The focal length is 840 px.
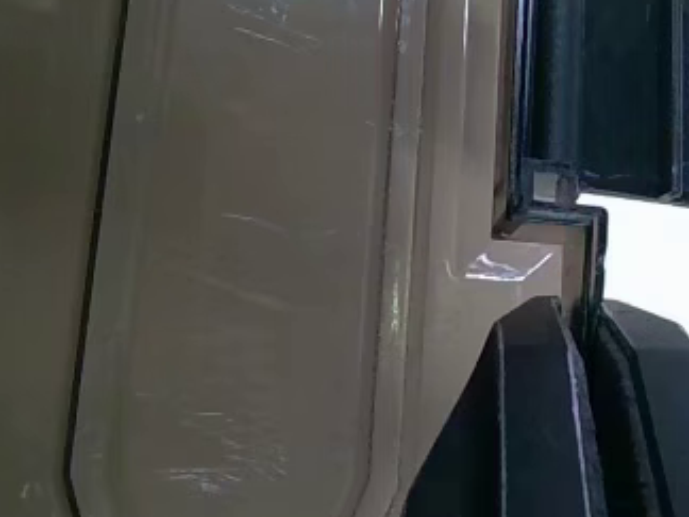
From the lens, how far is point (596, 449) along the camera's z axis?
66 millimetres

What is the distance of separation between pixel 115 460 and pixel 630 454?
7.0 centimetres

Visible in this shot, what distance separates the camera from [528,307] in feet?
0.305

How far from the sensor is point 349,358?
133 mm

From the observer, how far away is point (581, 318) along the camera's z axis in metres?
0.089

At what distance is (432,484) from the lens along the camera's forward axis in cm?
6.7

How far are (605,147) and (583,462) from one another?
0.047 m

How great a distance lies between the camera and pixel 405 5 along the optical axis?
0.482ft

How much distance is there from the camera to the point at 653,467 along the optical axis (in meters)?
0.062

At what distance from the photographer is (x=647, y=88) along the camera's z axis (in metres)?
0.101

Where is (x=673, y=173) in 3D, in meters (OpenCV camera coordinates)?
(0.039, -0.010, 0.096)

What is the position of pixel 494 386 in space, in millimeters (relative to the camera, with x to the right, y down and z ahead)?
(14, 12, 76)

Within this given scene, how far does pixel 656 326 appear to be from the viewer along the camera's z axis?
84mm

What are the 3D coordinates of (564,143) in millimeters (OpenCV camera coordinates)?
(26, -13, 96)
